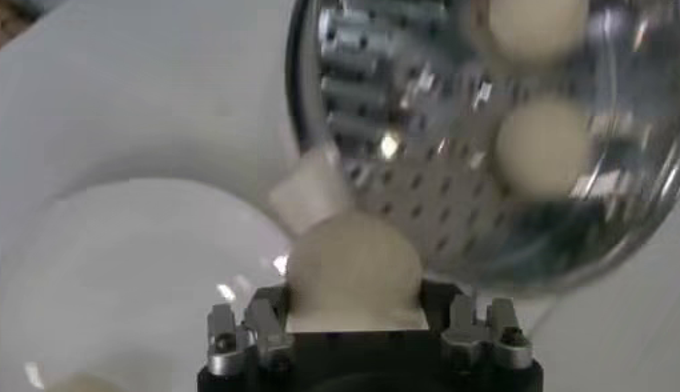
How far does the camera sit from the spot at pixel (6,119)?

384 millimetres

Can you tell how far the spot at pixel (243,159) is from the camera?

439 millimetres

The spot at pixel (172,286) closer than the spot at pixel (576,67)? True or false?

False

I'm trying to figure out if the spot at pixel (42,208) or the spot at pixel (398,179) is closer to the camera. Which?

The spot at pixel (398,179)

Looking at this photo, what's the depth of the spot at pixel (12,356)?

386 millimetres

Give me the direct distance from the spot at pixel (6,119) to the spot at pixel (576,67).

489 millimetres

